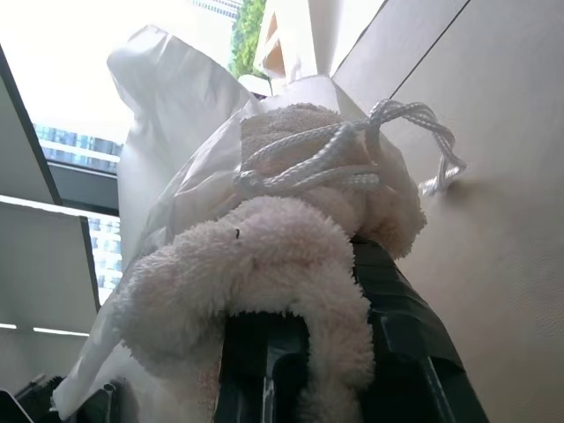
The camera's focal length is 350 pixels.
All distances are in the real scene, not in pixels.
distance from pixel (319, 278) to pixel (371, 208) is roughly 3 centimeters
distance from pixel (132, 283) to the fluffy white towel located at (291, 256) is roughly 3 centimeters
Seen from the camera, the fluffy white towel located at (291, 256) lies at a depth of 6 centimeters.
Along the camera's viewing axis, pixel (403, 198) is 8 centimeters out.
